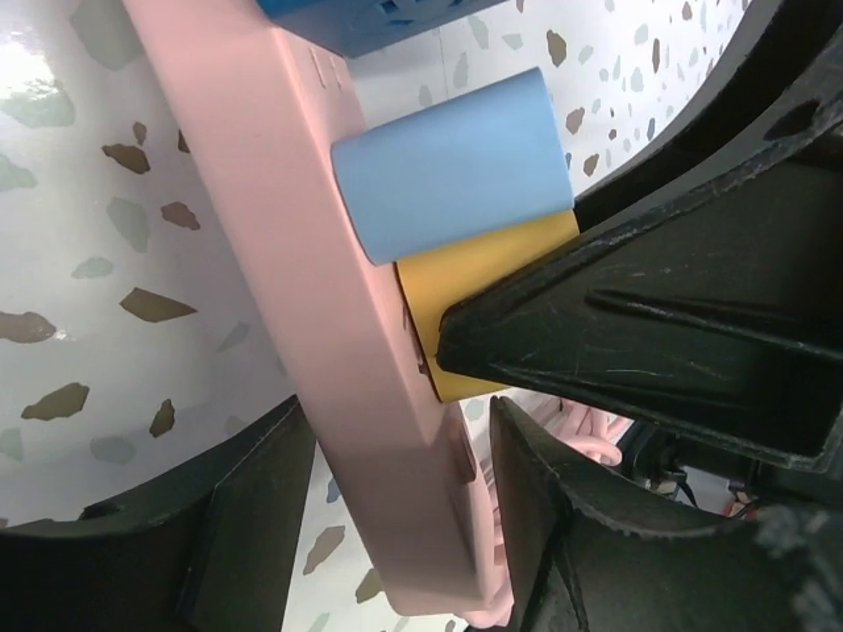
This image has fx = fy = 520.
In the pointing direction, the distance still to close between the jaws and the pink socket strip near (261, 102) is 1cm.
To be in line with the pink socket strip near (261, 102), the fingertips should slide 2cm to the left.
Measured from the fingertips, the blue cube adapter near (472, 165) is 8cm away.
